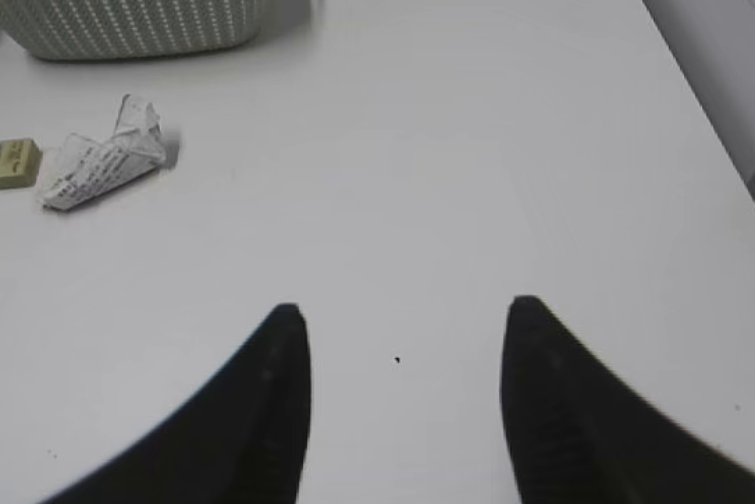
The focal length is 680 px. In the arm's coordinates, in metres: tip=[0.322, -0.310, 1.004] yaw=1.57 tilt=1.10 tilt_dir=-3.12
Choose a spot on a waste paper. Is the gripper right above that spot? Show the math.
Waste paper: pixel (102, 160)
Spot straight below the gripper: below the image
Gap right in the image ~ -0.187 m
Gap up in the image ~ 0.228 m
Image right, in the arm's axes = (cos(yaw), sin(yaw)) = (cos(1.57), sin(1.57)) = (0.001, 1.000)
Image up, in the arm's axes = (-sin(yaw), cos(yaw)) = (-1.000, 0.001)
Move = gap right * image right + gap up * image up = -0.187 * (0.001, 1.000) + 0.228 * (-1.000, 0.001) = (-0.228, -0.187) m
Goal = tip + move = (0.322, -0.310) + (-0.228, -0.187) = (0.094, -0.497) m
Distance to move = sqrt((-0.228)**2 + (-0.187)**2) = 0.295 m
Lined up (within 0.02 m)? 0.295 >= 0.02, so no
